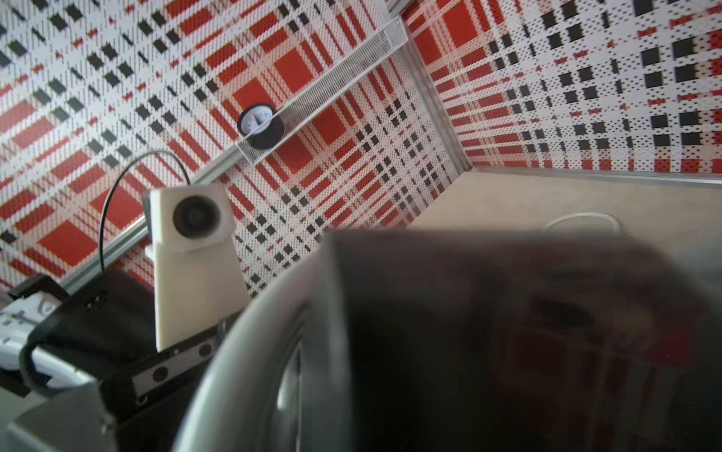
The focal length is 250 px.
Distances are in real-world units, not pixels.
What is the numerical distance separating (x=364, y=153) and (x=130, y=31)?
20.95 inches

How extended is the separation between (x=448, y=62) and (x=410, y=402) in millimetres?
728

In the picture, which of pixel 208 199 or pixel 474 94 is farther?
pixel 474 94

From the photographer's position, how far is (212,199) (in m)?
0.141

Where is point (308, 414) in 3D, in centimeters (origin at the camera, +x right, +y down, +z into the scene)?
(-1.4, 4.4, 6.2)

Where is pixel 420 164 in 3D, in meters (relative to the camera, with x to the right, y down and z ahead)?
(0.178, -0.169, 0.796)

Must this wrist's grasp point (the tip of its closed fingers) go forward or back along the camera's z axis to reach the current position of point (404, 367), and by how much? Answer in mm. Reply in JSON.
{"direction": "back", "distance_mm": 23}

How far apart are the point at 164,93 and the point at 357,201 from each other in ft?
1.617

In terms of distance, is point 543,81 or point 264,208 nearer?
point 543,81

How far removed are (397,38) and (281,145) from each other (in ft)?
1.253

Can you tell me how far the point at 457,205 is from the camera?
0.652 metres

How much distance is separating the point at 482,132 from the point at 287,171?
53.7 centimetres

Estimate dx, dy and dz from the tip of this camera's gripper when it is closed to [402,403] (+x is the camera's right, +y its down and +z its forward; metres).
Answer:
(0.009, -0.008, -0.031)

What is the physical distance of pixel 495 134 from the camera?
2.206 feet

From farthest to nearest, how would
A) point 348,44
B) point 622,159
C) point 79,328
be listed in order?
1. point 348,44
2. point 622,159
3. point 79,328

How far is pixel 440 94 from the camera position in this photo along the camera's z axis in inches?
28.48

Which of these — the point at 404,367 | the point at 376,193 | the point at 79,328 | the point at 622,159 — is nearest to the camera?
the point at 404,367

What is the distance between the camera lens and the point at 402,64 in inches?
27.67

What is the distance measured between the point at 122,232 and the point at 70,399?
617 mm

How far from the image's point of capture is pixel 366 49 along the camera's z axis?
2.033ft

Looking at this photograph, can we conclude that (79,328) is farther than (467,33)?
No

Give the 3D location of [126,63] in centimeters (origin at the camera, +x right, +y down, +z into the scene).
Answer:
(-46.3, -28.8, 49.1)

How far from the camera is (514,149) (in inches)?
25.78

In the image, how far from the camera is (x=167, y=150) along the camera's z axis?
1.797ft

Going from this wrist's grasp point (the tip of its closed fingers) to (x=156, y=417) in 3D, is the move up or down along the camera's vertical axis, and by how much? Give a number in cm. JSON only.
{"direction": "down", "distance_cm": 3.2}

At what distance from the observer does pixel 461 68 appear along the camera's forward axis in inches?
24.13

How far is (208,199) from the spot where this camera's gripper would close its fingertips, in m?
0.115
